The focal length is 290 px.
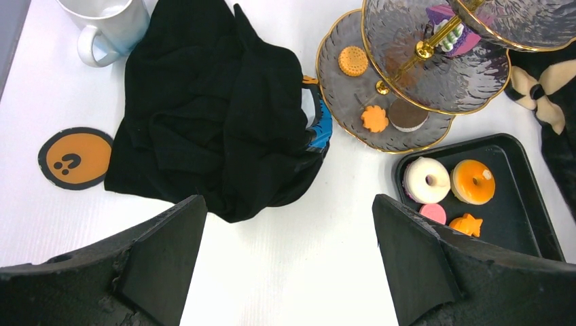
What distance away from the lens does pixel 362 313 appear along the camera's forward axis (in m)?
0.406

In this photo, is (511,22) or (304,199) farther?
(304,199)

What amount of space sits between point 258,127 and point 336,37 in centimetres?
21.2

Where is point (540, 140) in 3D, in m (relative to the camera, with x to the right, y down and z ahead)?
(0.441, -0.043, 0.518)

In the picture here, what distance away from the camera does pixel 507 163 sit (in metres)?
0.494

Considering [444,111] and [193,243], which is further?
[444,111]

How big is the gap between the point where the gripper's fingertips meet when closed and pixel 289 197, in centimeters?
25.1

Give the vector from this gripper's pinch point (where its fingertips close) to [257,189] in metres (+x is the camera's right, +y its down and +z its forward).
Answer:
(-0.040, 0.011, 0.197)

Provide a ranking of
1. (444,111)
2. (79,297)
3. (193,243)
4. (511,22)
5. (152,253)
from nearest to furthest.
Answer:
(79,297), (152,253), (193,243), (511,22), (444,111)

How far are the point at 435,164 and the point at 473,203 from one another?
0.280 ft

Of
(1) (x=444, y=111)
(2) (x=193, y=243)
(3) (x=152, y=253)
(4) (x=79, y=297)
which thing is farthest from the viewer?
(1) (x=444, y=111)

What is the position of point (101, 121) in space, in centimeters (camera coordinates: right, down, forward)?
(-25.5, -5.7, 38.9)

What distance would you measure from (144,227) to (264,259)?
12.40 inches

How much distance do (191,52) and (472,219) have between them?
0.481 meters

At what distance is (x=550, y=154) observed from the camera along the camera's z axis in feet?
1.650

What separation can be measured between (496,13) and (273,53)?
0.239m

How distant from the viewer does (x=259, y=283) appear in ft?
1.275

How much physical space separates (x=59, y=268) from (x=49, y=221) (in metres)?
0.391

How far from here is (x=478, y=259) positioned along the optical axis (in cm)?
6.8

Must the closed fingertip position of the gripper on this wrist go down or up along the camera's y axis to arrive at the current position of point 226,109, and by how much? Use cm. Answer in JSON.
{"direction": "up", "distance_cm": 8.7}

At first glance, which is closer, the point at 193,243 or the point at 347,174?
the point at 193,243

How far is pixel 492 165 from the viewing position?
0.488 meters

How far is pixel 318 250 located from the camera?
1.349ft

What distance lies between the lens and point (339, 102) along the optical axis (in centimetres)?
45.0

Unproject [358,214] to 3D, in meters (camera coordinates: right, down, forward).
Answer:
(0.096, 0.074, 0.432)

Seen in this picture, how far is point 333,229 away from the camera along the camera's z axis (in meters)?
0.420

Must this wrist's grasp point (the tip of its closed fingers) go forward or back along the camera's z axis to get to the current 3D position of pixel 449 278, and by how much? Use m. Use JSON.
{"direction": "back", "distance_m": 0.072}
